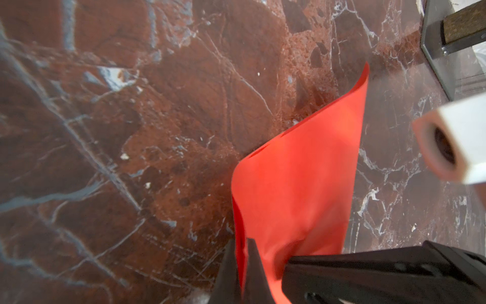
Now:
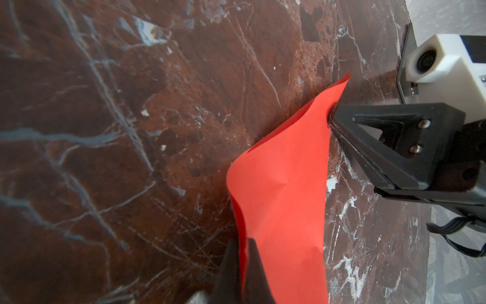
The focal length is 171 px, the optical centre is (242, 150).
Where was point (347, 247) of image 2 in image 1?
[371, 244]
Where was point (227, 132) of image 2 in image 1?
[213, 155]
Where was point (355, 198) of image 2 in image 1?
[376, 190]
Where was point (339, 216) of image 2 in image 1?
[358, 213]
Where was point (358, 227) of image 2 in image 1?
[383, 220]
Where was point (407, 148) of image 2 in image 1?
moved
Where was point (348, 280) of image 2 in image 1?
hidden
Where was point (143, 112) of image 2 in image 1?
[122, 156]
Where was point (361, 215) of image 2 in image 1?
[387, 207]
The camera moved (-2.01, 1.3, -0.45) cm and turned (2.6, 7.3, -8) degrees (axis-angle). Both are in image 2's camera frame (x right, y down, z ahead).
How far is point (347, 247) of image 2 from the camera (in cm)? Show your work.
In image 1: (371, 244)
Lens distortion: small, but non-square pixels can throw off triangulation
Estimated depth ≈ 18.3 cm
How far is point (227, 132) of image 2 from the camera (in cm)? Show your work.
In image 1: (213, 155)
Lens distortion: small
Corrected for the turn = (213, 155) rotated by (-2.6, -7.3, 8) degrees = (189, 157)
Parallax in x = 189 − 227 = -38 px
Pixels from centre = 189 − 242 = -53 px
Depth = (focal length × move right − pixels from centre × move ahead) / parallax = (171 × (-2.01) − (-53) × (-0.45)) / (-38) = (-343.71 − 23.85) / (-38) = -367.56 / (-38) = 9.7 cm
